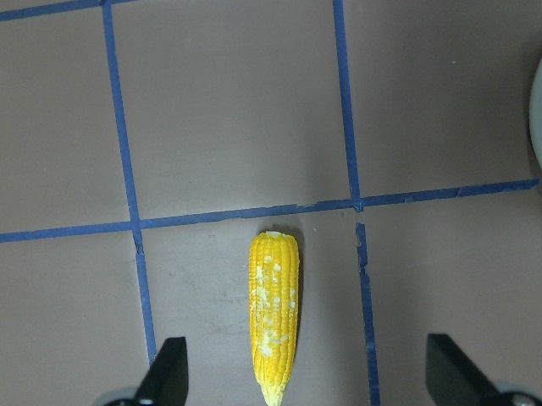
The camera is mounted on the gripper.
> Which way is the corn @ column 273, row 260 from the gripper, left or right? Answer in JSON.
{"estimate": "left"}
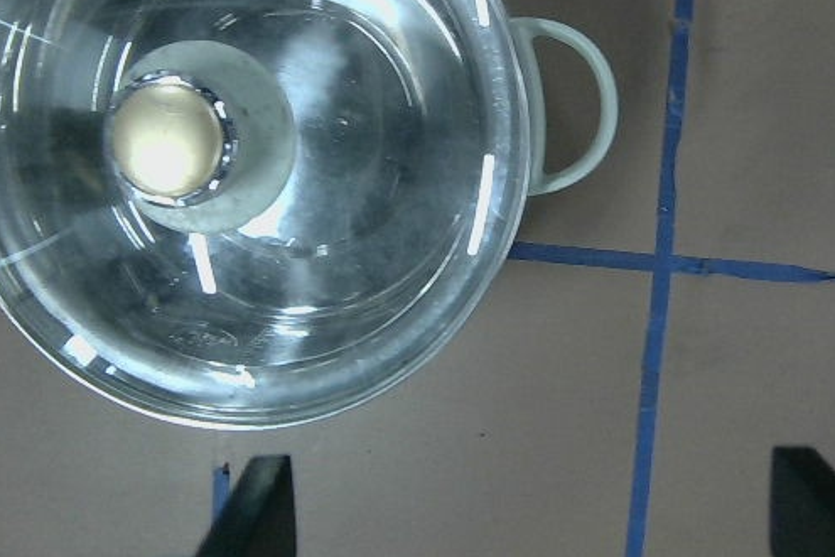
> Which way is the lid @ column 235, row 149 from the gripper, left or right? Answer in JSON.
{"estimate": "left"}
